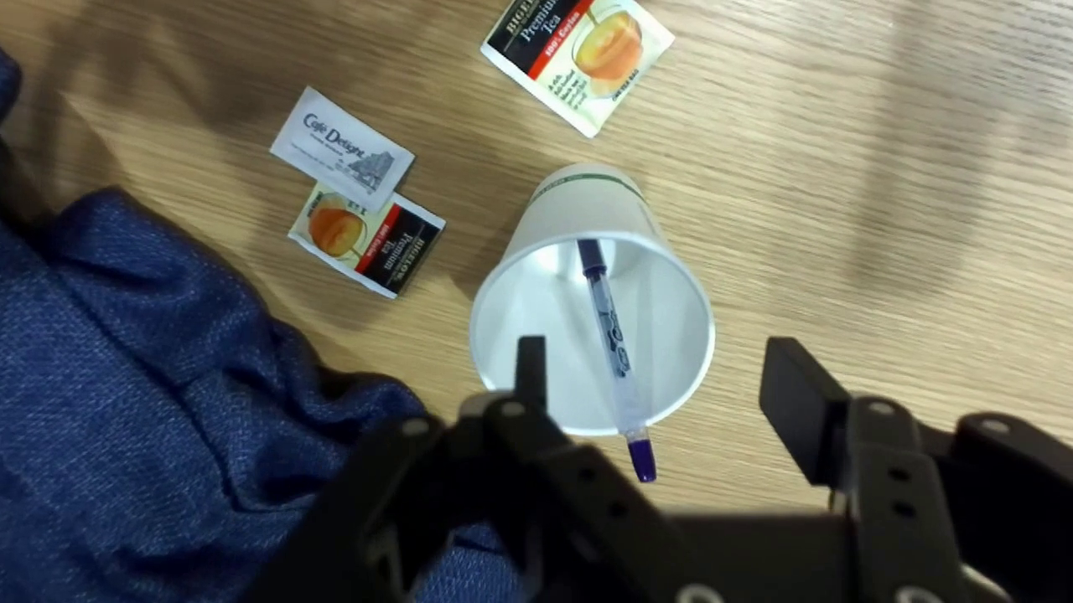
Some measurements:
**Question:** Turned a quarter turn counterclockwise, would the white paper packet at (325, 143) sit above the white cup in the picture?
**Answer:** No

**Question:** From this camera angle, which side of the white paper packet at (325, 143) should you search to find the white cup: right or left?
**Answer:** Right

